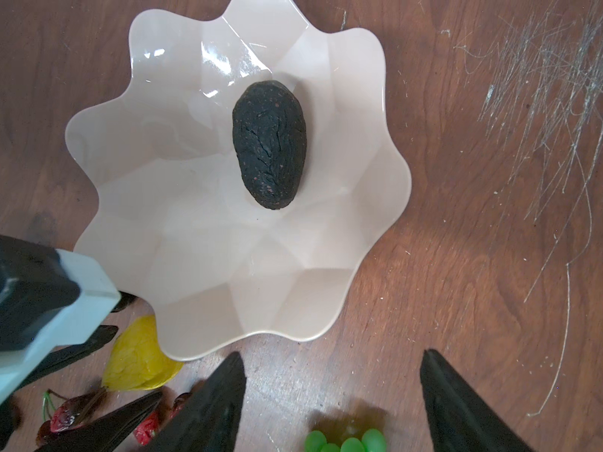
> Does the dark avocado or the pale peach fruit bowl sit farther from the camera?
pale peach fruit bowl
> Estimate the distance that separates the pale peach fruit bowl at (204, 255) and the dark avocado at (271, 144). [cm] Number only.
11.1
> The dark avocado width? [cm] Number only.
5.3
